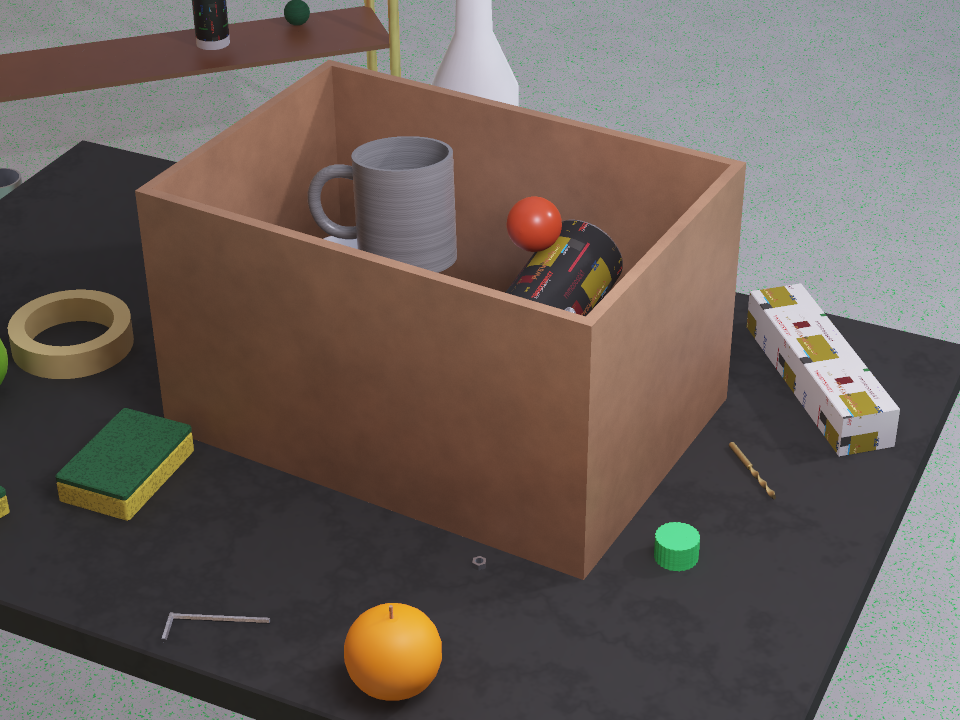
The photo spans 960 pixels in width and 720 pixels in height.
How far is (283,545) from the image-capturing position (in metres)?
1.37

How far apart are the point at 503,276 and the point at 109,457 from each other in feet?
1.21

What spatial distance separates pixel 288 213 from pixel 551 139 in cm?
23.9

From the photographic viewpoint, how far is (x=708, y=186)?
4.636 feet

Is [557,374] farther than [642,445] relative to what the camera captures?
No

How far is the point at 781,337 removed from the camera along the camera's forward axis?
153.1 centimetres

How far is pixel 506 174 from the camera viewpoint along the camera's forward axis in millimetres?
1507

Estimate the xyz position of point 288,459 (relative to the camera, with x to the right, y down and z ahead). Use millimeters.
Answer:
(-149, 78, 1432)

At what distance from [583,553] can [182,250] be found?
37.4cm

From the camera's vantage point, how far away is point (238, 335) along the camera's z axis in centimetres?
138.9

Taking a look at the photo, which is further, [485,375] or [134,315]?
[134,315]

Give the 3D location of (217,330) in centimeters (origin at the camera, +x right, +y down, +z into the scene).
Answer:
(-20.0, -2.2, 139.8)

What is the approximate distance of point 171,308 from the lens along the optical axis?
1412 millimetres

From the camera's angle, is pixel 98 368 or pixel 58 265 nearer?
pixel 98 368

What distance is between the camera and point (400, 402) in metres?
1.34

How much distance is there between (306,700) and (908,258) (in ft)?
6.25

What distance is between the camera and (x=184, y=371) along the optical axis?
1.44 m
